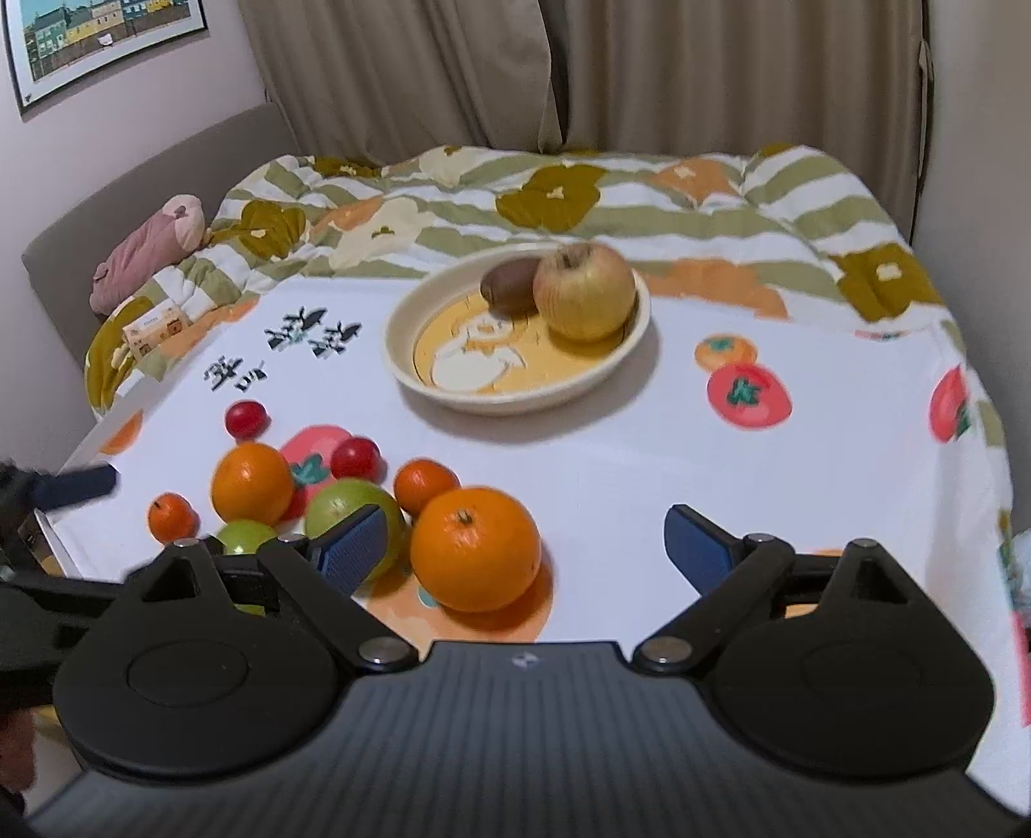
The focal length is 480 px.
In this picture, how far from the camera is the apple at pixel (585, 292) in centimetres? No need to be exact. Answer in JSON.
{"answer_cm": 30}
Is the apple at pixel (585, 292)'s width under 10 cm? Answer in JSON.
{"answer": true}
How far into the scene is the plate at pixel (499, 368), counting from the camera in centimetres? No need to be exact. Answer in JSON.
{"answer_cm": 34}
